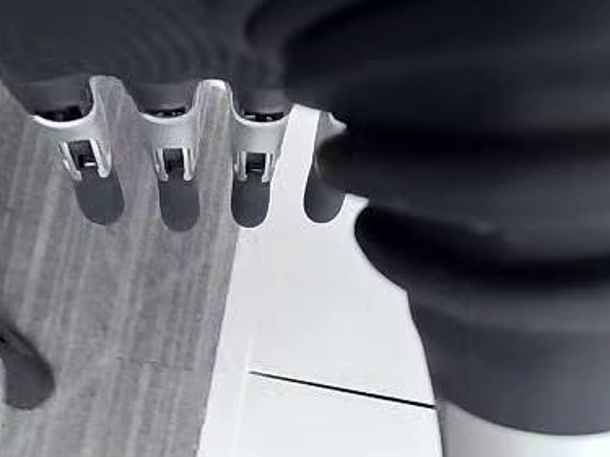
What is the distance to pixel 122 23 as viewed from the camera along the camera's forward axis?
0.235 ft

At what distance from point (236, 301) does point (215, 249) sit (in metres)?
0.083

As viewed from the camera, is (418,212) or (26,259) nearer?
(418,212)

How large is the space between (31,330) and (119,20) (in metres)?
0.600

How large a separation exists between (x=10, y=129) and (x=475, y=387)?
0.641m

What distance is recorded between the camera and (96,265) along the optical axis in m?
0.615

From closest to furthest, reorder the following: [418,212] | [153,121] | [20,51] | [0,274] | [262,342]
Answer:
[418,212], [20,51], [153,121], [0,274], [262,342]

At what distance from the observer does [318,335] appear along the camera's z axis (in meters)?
0.572

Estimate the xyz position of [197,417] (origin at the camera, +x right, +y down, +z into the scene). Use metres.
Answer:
(-0.154, 0.269, 0.682)

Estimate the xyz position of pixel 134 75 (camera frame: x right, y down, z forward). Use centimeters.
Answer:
(-3.0, -2.7, 8.7)

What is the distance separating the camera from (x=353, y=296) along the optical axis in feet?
1.771

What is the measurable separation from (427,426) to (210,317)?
1.235 feet

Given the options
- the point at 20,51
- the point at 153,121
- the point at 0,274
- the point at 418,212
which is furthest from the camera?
the point at 0,274

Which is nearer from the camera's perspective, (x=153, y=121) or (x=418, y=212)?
(x=418, y=212)

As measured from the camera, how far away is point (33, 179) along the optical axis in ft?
1.900

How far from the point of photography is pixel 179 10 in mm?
67

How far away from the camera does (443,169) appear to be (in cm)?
5.4

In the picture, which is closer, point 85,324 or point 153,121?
point 153,121

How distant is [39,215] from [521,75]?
63.3 cm

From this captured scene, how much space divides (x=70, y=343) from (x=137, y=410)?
12.8cm

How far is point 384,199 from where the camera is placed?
0.063 m

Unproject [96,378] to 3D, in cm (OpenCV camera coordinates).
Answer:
(-26.6, 19.1, 60.6)

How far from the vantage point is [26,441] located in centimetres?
55.7
